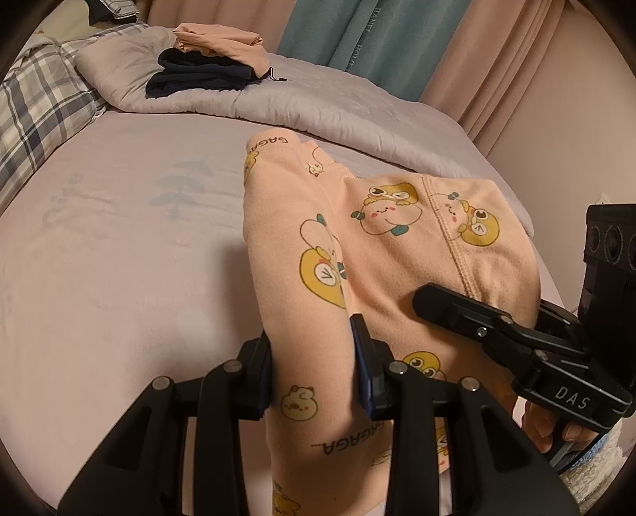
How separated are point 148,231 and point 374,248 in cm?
26.4

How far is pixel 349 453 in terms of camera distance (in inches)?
2.97

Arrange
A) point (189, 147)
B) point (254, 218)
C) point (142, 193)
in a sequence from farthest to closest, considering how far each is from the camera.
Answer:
point (189, 147), point (142, 193), point (254, 218)

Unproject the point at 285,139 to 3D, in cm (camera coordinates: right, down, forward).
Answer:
(-2.2, -8.1, 14.6)

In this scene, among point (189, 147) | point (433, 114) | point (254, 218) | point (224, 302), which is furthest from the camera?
point (433, 114)

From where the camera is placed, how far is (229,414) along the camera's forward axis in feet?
0.18

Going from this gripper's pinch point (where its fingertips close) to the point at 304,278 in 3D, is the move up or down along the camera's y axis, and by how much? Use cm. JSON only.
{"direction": "up", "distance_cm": 2.9}

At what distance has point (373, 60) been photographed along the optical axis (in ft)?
3.03

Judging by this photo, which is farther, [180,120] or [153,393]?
[180,120]

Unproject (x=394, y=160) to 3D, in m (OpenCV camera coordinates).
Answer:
(0.194, -0.264, 0.574)

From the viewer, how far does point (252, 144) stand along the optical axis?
145 mm

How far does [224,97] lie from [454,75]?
4.310 ft

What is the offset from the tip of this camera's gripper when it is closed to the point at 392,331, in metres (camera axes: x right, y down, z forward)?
(0.041, 0.003, 0.000)

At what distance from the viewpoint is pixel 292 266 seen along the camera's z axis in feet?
0.33

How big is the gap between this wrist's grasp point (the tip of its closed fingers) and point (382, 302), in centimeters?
3.9

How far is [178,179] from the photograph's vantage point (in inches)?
12.45

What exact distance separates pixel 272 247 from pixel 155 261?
205mm

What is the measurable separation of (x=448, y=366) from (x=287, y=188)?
13.5cm

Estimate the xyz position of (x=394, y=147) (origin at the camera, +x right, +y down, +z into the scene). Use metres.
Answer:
(0.190, -0.289, 0.547)

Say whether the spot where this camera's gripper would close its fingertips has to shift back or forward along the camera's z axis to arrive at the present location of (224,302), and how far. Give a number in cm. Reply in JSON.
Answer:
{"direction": "forward", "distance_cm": 10.6}

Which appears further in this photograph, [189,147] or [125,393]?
[189,147]

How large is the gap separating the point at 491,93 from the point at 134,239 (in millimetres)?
1778

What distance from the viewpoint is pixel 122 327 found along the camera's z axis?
17.7cm

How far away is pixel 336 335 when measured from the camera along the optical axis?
0.291 ft

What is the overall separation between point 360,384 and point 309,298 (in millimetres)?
38

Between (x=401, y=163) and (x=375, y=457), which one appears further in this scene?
(x=401, y=163)

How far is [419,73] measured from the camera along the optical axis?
38.74 inches
